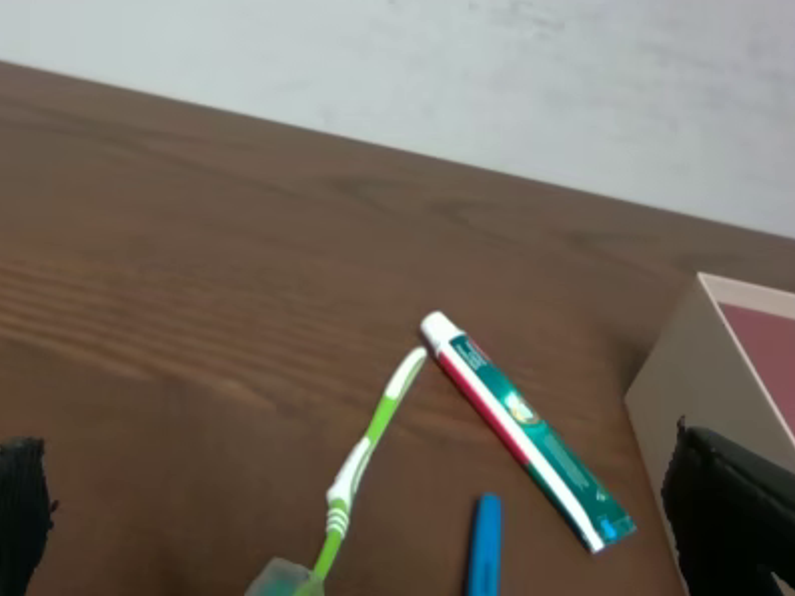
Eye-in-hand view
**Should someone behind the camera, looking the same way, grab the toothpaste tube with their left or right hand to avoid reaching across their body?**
right

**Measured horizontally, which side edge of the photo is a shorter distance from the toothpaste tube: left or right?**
right

